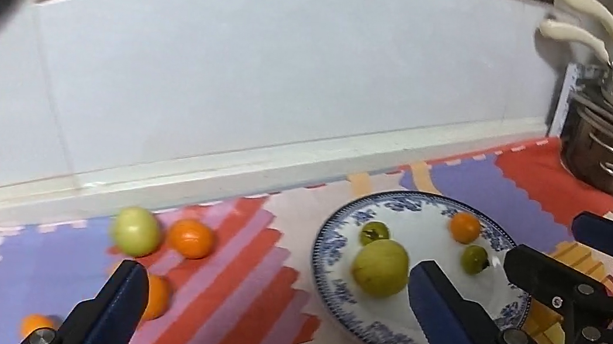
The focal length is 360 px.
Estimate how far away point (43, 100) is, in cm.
29.5
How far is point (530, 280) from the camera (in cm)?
12.2
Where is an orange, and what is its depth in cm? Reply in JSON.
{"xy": [189, 237], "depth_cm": 31.2}
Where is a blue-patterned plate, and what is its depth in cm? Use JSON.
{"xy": [414, 216], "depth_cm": 36.7}
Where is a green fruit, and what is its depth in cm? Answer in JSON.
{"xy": [381, 264], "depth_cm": 26.7}
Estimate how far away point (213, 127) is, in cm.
36.3
